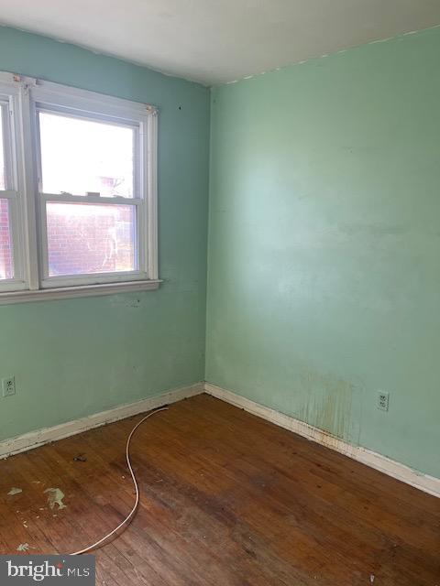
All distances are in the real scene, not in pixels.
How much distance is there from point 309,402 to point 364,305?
0.81m

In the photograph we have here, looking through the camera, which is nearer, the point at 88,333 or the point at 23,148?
the point at 23,148

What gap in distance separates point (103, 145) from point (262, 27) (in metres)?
1.24

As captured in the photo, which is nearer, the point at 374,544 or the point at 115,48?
the point at 374,544

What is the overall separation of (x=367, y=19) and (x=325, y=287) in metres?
1.46

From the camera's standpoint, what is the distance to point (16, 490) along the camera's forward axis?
2238mm

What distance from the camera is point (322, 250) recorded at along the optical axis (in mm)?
2709

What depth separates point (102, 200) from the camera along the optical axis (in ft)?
9.15

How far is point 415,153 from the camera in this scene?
2.24 meters

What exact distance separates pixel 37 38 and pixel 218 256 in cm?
186

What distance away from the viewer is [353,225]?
2.54 m

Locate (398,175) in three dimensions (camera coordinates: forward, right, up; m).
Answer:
(2.31, 0.99, 0.65)

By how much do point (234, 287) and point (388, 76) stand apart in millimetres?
1737

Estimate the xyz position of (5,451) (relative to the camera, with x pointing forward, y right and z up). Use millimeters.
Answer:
(2533, -1303, -964)

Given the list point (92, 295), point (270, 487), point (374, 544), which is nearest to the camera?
point (374, 544)

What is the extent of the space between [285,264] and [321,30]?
139 centimetres

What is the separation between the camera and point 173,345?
337 centimetres

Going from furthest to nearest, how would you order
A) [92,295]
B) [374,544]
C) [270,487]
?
[92,295], [270,487], [374,544]

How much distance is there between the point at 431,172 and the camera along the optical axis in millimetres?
2193

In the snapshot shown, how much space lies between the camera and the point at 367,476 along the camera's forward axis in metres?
2.48

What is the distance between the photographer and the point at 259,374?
10.5 ft

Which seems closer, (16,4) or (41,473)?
(16,4)

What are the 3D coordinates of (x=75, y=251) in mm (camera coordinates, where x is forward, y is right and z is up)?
(2734, -945, 273)
